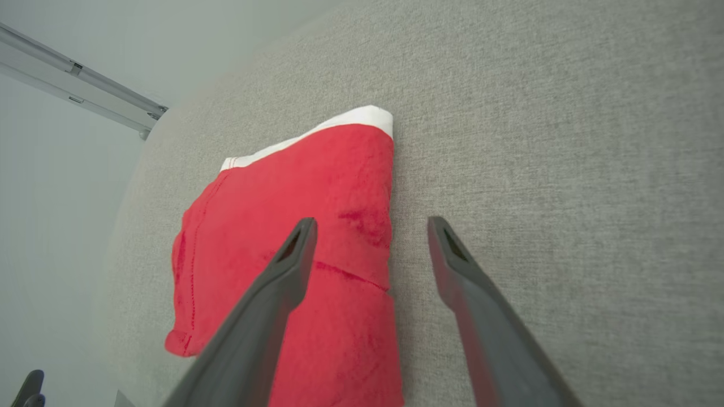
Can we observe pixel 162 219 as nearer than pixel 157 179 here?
Yes

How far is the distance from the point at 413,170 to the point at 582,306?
0.104m

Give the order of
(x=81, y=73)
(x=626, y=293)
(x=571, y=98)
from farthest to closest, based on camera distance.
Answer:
(x=81, y=73), (x=571, y=98), (x=626, y=293)

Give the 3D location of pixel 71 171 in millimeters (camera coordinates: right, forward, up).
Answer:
(-948, 865, 103)

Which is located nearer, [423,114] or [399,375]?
[399,375]

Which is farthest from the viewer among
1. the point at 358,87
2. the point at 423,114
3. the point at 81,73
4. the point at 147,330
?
the point at 81,73

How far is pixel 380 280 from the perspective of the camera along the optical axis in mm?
137

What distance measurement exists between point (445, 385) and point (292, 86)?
0.273m

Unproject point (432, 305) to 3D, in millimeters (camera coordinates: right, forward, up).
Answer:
(36, 142, -52)

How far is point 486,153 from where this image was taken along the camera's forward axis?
15.0cm

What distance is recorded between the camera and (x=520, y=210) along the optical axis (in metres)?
0.133

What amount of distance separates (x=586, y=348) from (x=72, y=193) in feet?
4.203

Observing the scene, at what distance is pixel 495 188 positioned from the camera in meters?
0.142

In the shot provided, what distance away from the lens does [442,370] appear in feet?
0.434

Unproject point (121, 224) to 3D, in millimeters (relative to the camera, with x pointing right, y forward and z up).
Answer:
(-395, 445, -35)

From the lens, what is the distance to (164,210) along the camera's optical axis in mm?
353

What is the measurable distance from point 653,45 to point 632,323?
0.128 meters

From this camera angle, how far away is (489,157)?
148 millimetres

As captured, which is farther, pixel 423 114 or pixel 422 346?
pixel 423 114

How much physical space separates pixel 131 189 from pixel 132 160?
2.375ft

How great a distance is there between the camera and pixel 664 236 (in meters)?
0.104

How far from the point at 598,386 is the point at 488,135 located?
0.120 meters

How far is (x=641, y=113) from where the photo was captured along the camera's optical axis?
0.119 meters
